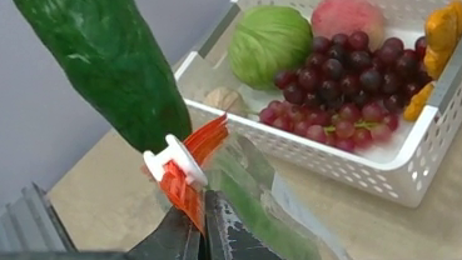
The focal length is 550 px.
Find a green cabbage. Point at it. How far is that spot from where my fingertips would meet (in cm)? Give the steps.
Where the fingertips would meet: at (203, 200), depth ≈ 14.6 cm
Green cabbage: at (271, 35), depth ≈ 58.2 cm
Ahead = object depth - fingertip depth = 58.2 - 14.6 = 43.6 cm
Right of the fingertips ≈ 6.5 cm
Down from the fingertips ≈ -6.9 cm
Total distance = √(ahead² + right² + down²) = √(43.6² + 6.5² + (-6.9)²) = 44.6 cm
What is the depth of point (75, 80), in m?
0.213
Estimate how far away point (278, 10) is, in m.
0.604
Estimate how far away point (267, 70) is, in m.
0.585
